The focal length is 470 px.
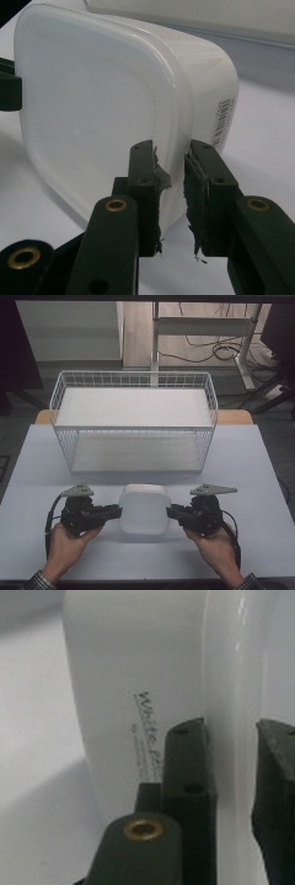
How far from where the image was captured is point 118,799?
168 mm

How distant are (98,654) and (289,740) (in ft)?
0.22

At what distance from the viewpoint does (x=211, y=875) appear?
0.278 feet

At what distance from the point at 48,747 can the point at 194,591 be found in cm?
10.0

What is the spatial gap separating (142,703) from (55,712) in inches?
3.02

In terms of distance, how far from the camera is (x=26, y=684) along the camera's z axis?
0.21m

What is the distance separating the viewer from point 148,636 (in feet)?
0.42

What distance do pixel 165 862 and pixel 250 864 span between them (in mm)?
59

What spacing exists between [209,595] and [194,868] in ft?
0.20

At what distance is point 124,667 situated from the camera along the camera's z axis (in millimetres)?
137

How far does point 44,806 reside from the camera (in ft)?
0.58

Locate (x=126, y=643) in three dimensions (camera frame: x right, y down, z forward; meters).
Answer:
(-0.005, -0.026, 0.134)

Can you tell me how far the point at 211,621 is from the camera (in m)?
0.11

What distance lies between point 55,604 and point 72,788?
104 millimetres

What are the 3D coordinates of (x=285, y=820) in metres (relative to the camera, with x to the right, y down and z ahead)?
(0.025, 0.015, 0.082)

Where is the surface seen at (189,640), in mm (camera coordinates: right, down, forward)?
(11, -24, 119)

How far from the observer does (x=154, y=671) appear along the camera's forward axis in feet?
0.43

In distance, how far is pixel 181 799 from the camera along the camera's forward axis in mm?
82

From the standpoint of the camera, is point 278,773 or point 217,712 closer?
point 278,773
